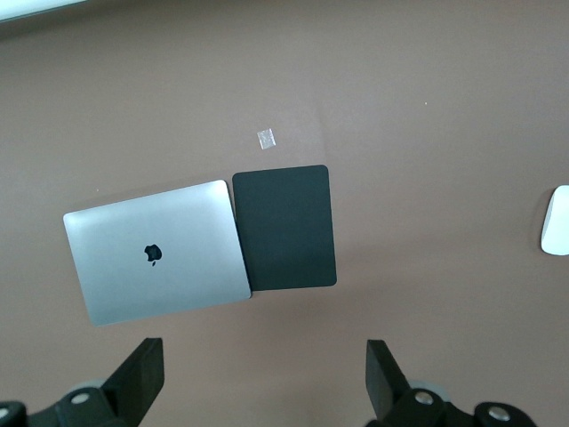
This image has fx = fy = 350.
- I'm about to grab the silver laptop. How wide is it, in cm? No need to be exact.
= 21
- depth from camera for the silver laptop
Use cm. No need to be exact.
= 59
